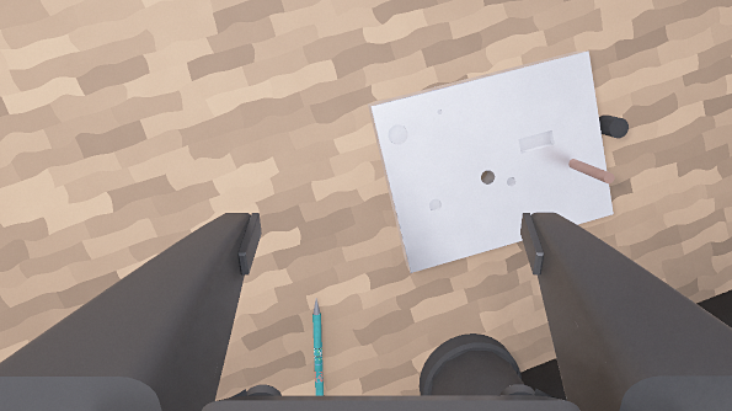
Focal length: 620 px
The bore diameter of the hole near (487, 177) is 12mm.
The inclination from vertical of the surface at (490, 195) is 90°.
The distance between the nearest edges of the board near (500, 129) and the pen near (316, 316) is 80mm.
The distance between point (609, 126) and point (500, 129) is 93mm.
